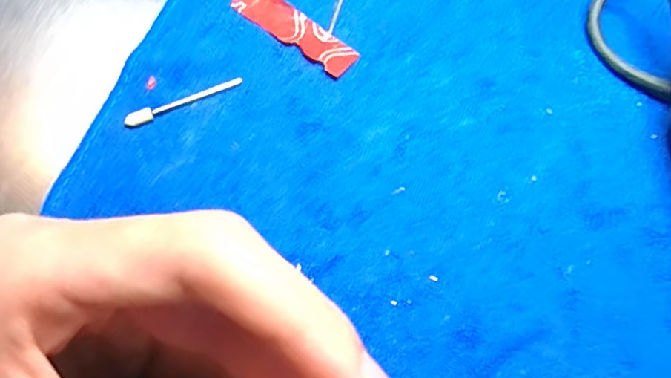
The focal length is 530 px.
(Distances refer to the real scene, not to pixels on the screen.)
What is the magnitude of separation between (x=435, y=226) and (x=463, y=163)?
0.091 feet

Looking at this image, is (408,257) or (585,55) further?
(585,55)

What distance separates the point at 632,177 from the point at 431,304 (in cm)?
8.9

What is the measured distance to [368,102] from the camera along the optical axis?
0.212m

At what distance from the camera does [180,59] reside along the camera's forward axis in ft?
0.700

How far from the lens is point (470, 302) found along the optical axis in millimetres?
185

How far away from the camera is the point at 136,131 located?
0.201 m

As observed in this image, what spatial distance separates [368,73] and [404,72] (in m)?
0.014

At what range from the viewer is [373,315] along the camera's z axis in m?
0.181

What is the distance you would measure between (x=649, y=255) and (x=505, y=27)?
0.341 ft

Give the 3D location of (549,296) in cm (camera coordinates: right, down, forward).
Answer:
(7.2, 3.7, 18.8)

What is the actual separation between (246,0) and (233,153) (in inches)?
2.81

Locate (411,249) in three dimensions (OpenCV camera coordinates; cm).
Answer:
(2.7, 2.1, 19.1)

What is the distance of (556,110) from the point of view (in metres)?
0.216

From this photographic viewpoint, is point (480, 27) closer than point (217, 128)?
No

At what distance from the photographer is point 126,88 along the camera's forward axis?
0.206 meters

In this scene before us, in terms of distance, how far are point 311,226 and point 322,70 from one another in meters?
0.065

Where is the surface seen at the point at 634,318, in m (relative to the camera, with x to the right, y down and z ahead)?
(0.098, 0.043, 0.187)

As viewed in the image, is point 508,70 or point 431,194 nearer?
point 431,194

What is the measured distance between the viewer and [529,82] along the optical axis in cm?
22.1

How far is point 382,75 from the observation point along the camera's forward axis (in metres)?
0.217
